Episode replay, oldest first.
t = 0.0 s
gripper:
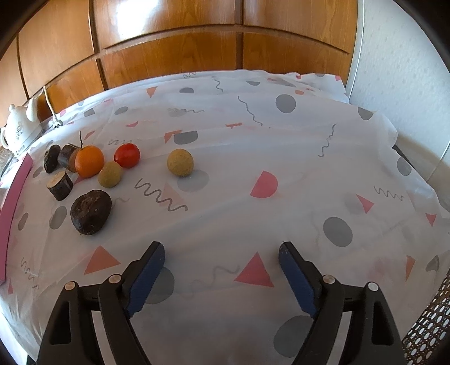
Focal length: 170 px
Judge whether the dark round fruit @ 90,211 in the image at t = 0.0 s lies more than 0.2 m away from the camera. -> no
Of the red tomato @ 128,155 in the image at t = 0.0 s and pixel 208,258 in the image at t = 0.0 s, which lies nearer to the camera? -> pixel 208,258 in the image at t = 0.0 s
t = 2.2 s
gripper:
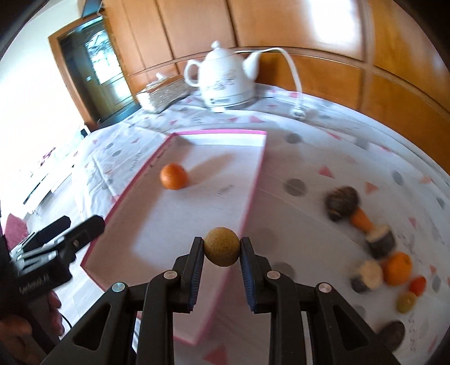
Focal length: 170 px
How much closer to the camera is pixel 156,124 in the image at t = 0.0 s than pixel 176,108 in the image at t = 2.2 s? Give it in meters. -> 0.281
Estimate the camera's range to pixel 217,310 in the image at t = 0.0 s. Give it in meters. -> 0.089
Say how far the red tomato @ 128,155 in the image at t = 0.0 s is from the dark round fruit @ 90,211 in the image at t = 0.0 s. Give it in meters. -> 0.077
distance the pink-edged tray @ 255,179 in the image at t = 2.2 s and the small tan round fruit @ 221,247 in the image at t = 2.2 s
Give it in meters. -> 0.113
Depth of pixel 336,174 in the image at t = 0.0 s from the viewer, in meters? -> 0.162
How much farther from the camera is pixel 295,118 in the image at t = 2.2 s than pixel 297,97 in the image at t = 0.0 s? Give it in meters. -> 0.114
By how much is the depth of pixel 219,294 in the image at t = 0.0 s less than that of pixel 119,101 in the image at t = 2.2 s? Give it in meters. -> 3.083
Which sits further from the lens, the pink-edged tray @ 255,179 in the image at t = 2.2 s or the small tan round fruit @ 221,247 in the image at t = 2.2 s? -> pink-edged tray
